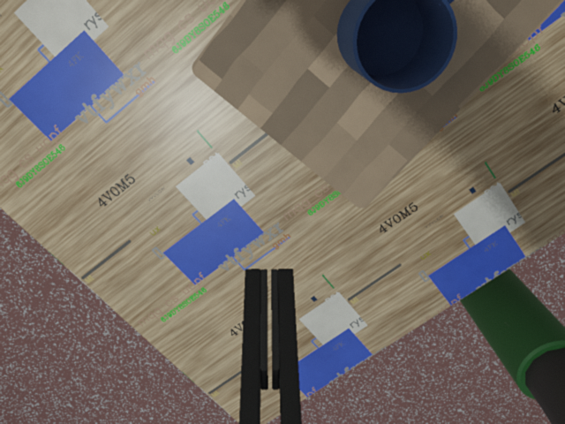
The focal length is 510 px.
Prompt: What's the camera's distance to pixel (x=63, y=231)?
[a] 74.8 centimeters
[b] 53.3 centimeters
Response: b

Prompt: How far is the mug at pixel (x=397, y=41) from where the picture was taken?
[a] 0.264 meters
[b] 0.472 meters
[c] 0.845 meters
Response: b

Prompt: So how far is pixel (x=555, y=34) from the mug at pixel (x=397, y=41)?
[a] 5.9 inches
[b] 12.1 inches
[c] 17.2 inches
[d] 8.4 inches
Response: a

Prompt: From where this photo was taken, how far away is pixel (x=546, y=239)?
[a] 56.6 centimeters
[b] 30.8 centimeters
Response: a

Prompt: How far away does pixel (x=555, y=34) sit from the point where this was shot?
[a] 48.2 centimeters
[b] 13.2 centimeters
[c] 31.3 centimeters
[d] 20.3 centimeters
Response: a

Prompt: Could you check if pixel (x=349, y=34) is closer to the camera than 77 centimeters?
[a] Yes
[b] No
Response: a

